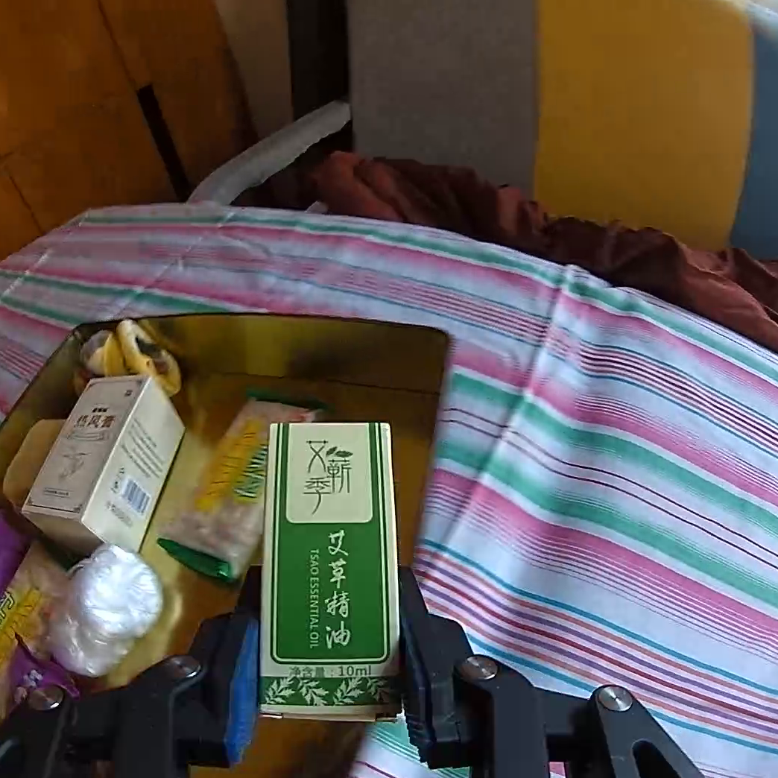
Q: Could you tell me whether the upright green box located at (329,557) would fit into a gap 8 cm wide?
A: Yes
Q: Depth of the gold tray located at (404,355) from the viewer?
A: About 23.3 cm
